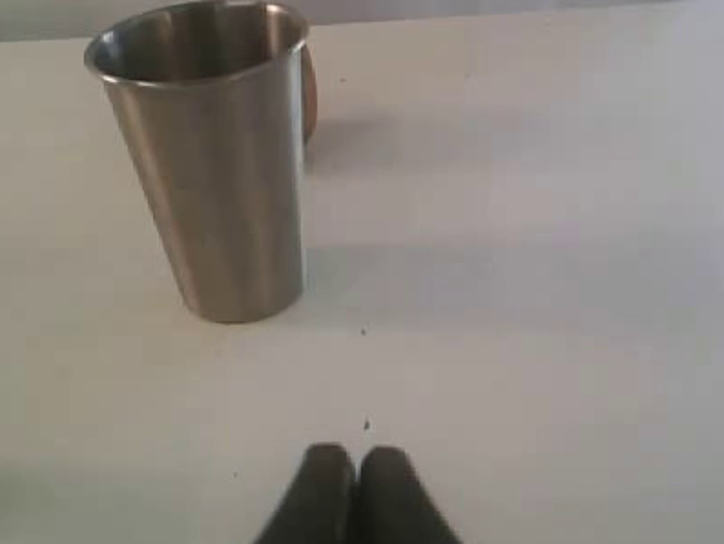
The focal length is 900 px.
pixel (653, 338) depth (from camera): 37.6 centimetres
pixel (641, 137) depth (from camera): 52.4 centimetres
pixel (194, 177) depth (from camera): 35.0 centimetres
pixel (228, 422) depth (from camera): 35.3 centimetres
